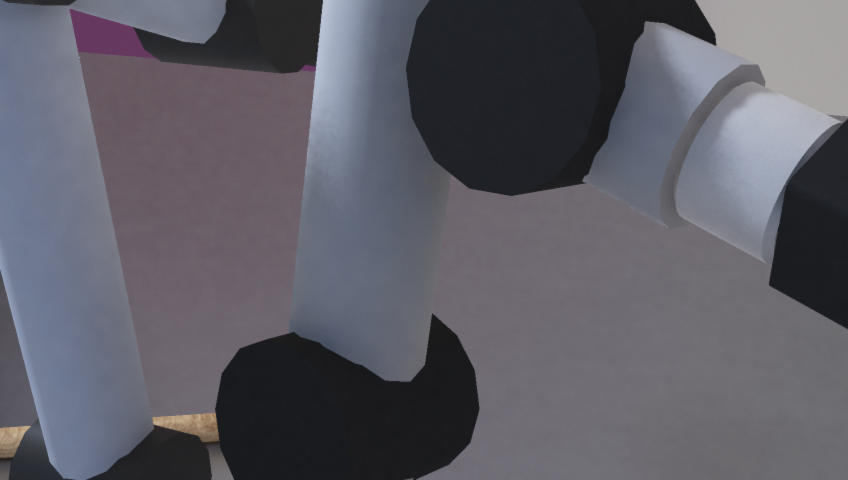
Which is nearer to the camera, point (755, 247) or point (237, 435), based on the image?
point (755, 247)

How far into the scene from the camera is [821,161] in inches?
14.96

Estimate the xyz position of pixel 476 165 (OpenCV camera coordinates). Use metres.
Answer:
(0.020, -0.029, 0.439)

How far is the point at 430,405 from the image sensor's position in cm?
54.8

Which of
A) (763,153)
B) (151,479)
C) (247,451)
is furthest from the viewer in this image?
(151,479)

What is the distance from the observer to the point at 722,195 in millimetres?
399

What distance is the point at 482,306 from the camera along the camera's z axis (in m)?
1.506

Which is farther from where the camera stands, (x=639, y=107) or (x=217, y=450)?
(x=217, y=450)

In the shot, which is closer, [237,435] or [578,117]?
[578,117]

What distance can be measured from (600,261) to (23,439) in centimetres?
128.6

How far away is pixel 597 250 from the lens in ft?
6.193

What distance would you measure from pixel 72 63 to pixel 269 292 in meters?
1.001

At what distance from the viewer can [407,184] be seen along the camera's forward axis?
0.506 metres

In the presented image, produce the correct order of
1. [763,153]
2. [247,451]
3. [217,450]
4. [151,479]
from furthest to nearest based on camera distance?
[217,450] > [151,479] > [247,451] > [763,153]

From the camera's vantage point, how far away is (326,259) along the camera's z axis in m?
0.518

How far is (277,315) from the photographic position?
1409mm

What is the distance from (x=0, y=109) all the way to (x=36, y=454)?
206 millimetres

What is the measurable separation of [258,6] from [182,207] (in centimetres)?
147.8

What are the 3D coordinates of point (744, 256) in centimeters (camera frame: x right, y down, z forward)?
(53.4, 2.7, 191.1)

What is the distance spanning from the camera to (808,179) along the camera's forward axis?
375mm

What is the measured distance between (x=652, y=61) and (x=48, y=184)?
28.2cm

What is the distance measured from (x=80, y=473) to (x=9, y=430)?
1.266ft

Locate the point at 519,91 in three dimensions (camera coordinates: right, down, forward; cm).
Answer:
(3.5, -5.5, 42.2)
